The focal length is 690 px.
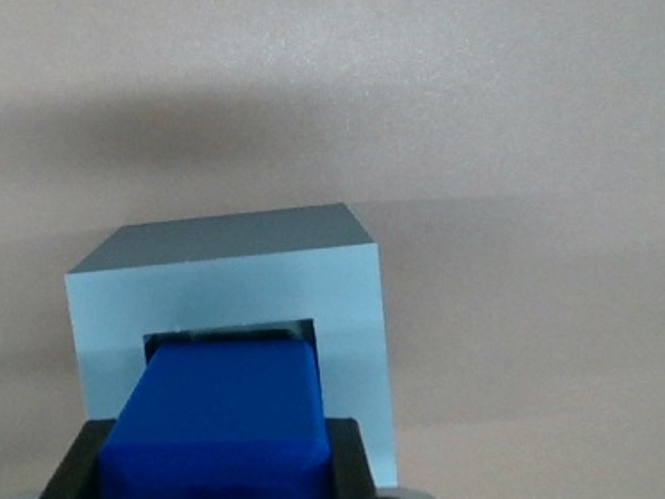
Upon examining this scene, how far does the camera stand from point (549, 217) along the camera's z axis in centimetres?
28.6

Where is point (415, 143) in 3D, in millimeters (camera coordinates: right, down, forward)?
(32, -42, 275)

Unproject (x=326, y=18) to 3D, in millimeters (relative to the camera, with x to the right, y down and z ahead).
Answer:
(-2, -89, 262)

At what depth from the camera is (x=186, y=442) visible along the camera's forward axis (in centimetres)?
13.5

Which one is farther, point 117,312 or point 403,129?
point 403,129

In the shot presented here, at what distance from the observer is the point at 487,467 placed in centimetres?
30.3

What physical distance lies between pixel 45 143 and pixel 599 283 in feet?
0.756

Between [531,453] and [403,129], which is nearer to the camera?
[403,129]

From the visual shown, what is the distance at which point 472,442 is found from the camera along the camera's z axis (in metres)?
0.300

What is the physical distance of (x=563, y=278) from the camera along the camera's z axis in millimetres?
291

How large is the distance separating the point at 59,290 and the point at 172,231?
62 mm

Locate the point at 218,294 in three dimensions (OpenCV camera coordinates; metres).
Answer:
(-0.033, 0.013, 0.198)

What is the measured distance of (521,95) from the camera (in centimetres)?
27.6

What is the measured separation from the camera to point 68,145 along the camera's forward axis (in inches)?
10.26

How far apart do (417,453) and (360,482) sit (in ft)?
0.605

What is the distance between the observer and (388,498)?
113 mm

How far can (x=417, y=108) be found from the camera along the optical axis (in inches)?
10.72

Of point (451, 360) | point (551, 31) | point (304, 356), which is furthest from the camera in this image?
point (451, 360)

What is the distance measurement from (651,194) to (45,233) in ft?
0.802

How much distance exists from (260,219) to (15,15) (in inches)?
4.86

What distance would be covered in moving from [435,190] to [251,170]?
0.242 feet

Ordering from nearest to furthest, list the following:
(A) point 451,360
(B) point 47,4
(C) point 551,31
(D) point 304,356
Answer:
(D) point 304,356
(B) point 47,4
(C) point 551,31
(A) point 451,360
